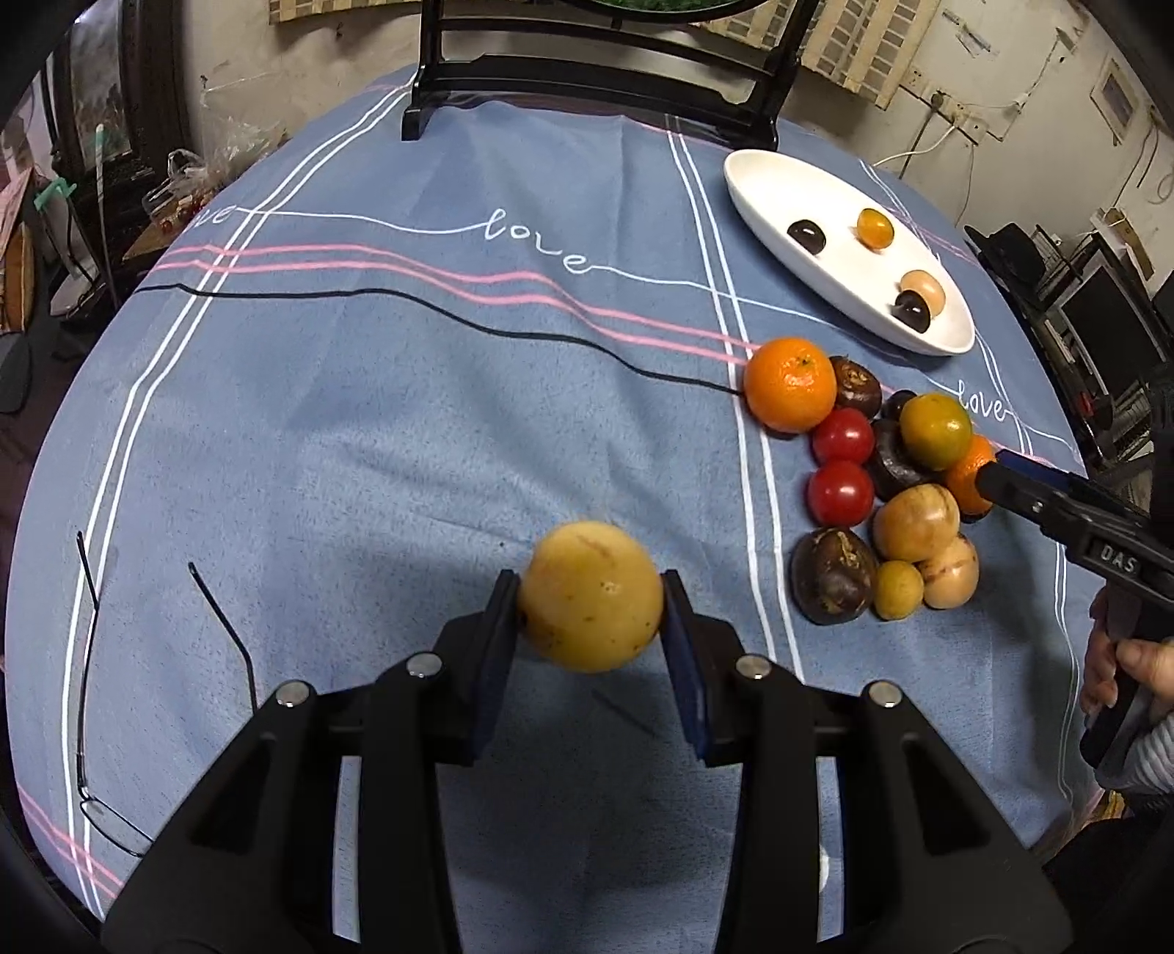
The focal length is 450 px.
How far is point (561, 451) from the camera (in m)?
0.17
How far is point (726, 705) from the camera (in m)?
0.07
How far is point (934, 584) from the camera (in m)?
0.17
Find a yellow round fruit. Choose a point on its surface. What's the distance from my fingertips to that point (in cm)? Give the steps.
Where the fingertips would meet: pixel (585, 582), depth ≈ 13.1 cm
Yellow round fruit: pixel (591, 596), depth ≈ 10.2 cm
Forward = object depth − fingertip depth = 10.2 − 13.1 = -2.9 cm
Right of the fingertips ≈ 0.1 cm
Down from the fingertips ≈ -0.4 cm
Total distance = √(forward² + right² + down²) = √((-2.9)² + 0.1² + (-0.4)²) = 2.9 cm
